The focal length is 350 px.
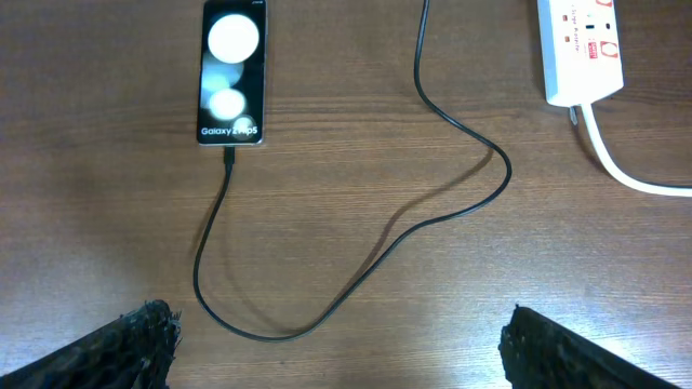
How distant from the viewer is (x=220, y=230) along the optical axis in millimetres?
361

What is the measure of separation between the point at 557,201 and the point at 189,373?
0.403 metres

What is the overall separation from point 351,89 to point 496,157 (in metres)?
0.167

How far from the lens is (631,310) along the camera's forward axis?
1.091 feet

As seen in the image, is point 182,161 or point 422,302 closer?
point 422,302

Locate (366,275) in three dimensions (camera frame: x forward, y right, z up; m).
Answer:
(0.343, 0.022, -0.079)

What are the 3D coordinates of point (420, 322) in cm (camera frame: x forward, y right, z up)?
(34.0, 7.5, -12.5)

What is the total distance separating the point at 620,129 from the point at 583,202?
0.288 ft

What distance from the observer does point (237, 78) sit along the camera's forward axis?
375 millimetres

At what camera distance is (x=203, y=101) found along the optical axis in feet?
1.229

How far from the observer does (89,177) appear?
375 millimetres

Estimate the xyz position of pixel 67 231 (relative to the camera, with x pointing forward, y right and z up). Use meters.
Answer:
(0.368, -0.292, -0.040)

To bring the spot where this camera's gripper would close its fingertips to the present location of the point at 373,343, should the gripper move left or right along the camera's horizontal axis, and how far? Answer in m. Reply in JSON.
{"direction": "right", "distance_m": 0.030}

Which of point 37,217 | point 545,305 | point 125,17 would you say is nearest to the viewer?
point 545,305

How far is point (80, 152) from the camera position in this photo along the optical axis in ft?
1.246

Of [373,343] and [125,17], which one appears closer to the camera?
[373,343]

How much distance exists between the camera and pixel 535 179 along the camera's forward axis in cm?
35.4

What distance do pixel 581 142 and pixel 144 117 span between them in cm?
46.4

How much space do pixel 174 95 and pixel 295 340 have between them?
29.1cm

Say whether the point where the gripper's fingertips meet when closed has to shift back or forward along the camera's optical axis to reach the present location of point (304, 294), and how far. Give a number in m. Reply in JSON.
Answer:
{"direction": "forward", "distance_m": 0.253}

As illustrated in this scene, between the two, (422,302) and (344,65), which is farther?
(344,65)

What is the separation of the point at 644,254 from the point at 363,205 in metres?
0.278

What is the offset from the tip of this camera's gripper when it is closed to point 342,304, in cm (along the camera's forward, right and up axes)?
(25.0, -0.1, -7.4)

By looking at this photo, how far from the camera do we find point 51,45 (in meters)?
0.401

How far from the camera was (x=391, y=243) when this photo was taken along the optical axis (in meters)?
0.351

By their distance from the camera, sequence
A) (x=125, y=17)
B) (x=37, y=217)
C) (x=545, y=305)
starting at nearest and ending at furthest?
1. (x=545, y=305)
2. (x=37, y=217)
3. (x=125, y=17)

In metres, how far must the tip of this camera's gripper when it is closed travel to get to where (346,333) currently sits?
0.266
